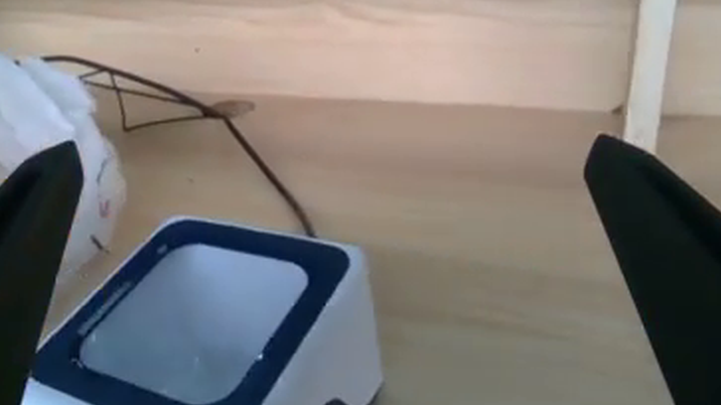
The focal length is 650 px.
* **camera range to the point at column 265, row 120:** 21.3 in
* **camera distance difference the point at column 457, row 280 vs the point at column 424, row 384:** 2.4 in
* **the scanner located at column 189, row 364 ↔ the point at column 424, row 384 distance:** 4.1 in
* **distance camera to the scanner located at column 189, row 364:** 8.0 in
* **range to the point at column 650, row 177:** 4.3 in
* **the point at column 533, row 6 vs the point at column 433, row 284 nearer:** the point at column 433, row 284
